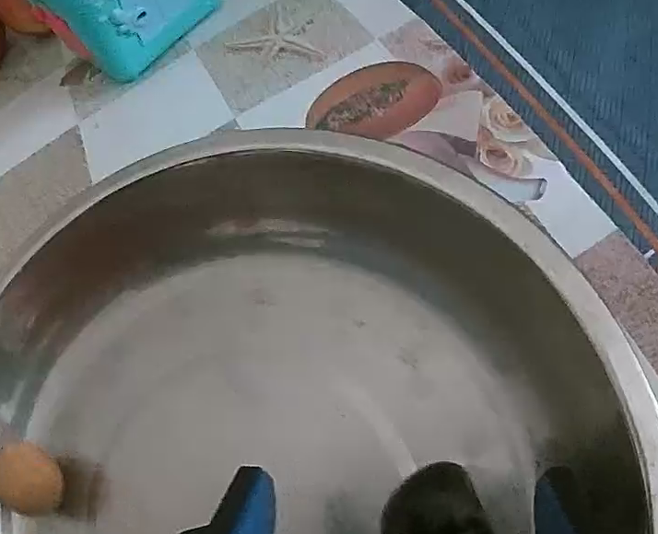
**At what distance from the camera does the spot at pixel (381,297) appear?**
Depth: 17.4 centimeters.

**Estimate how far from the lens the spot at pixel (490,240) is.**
Approximately 14.5 centimeters.

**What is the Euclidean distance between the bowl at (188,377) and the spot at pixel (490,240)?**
Estimated: 10.7 centimeters.

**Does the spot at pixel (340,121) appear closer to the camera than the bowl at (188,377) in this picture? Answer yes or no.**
No

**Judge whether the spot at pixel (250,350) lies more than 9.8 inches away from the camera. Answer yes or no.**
No

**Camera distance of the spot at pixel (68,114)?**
Depth: 26.1 centimeters.

